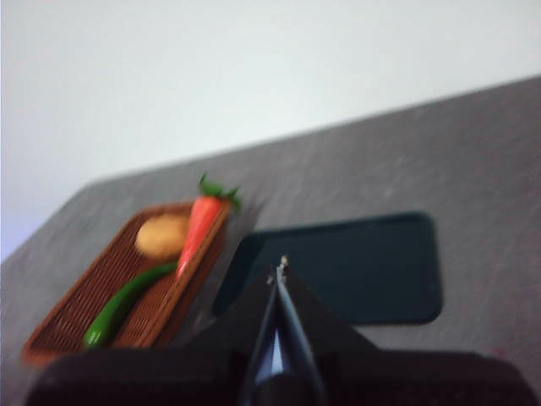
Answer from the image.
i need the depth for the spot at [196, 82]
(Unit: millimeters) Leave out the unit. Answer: 771
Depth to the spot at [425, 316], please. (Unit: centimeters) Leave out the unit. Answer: 36.5
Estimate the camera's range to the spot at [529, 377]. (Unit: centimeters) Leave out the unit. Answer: 29.8
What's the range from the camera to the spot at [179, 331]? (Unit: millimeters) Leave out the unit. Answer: 475
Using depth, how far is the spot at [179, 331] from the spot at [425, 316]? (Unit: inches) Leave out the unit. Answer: 11.4
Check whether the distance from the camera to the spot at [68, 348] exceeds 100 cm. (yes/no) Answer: No.
